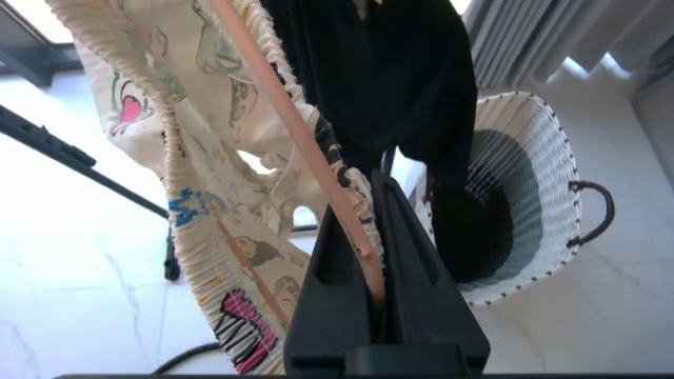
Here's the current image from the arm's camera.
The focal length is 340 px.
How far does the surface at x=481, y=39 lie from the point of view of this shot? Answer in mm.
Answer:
Roughly 1006 millimetres.
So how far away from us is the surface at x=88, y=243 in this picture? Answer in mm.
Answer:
1038 millimetres, roughly.
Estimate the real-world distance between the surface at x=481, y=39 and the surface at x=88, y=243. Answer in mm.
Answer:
roughly 1342 millimetres
